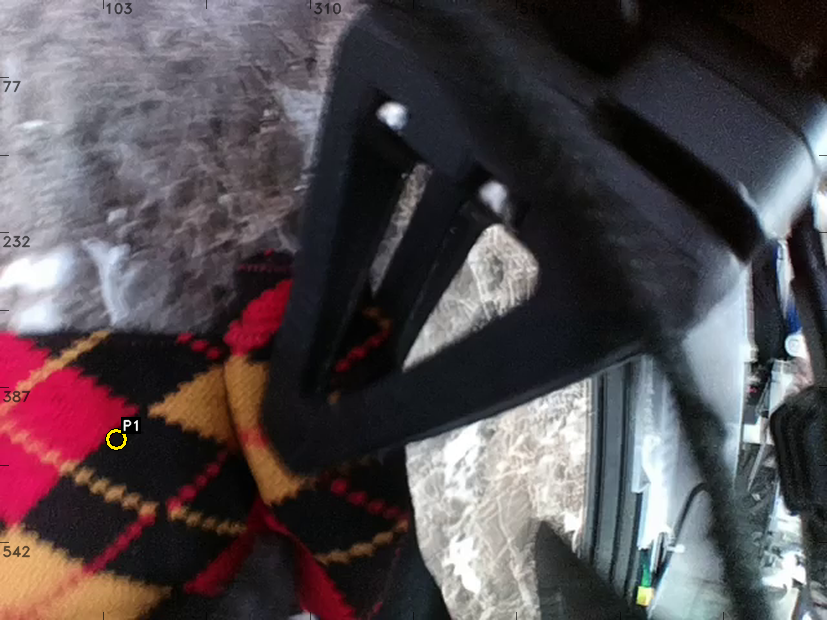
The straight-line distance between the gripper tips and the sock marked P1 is 68 millimeters.
